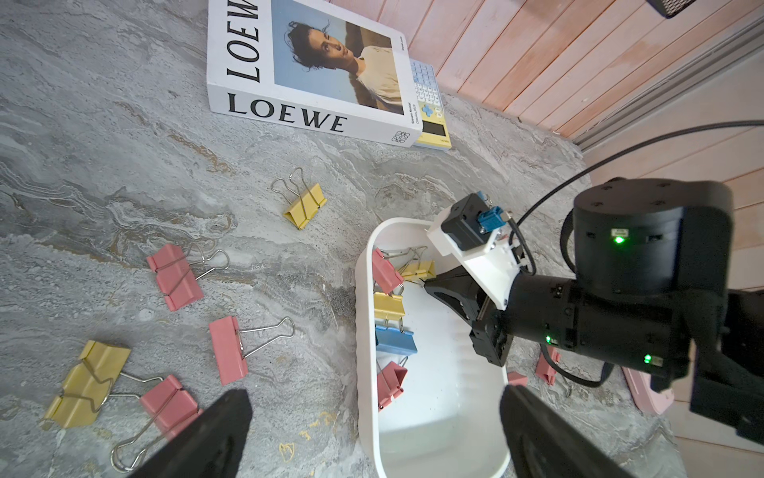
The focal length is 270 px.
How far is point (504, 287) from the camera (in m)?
0.231
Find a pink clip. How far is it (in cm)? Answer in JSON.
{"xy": [386, 274], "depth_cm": 29.9}
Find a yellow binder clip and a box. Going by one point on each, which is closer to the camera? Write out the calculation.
Yellow binder clip: at (303, 208), depth ≈ 29.7 cm
Box: at (308, 67), depth ≈ 32.7 cm
Depths: 29.7 < 32.7
Answer: yellow binder clip
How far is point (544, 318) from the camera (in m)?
0.211
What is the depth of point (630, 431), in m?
0.449
